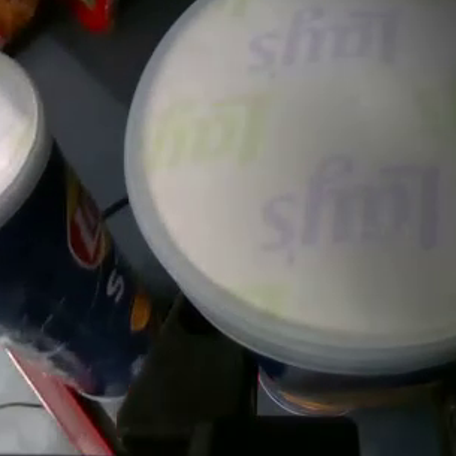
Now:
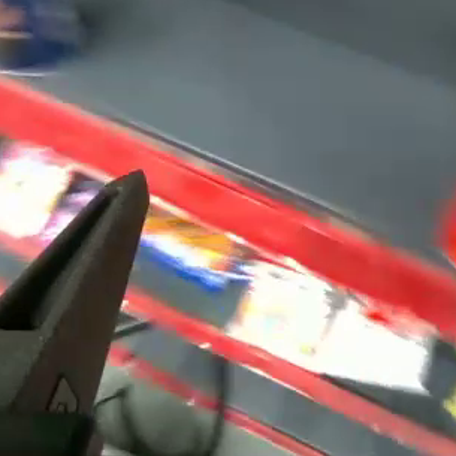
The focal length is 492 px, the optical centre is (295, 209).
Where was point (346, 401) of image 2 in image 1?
out of view
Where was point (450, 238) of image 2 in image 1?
out of view
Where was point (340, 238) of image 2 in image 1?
out of view
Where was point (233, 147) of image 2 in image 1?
out of view
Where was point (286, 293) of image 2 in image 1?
out of view
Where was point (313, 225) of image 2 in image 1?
out of view
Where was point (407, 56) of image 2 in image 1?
out of view
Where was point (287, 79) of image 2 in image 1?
out of view
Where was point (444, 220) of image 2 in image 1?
out of view
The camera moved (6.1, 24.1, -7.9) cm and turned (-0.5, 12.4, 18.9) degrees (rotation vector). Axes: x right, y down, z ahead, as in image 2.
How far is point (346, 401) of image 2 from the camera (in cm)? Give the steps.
Match in image 1: out of view, so can't triangulate
Depth by eye: about 65.8 cm
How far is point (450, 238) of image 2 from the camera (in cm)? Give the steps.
Match in image 1: out of view, so can't triangulate
Depth by eye: about 28.0 cm
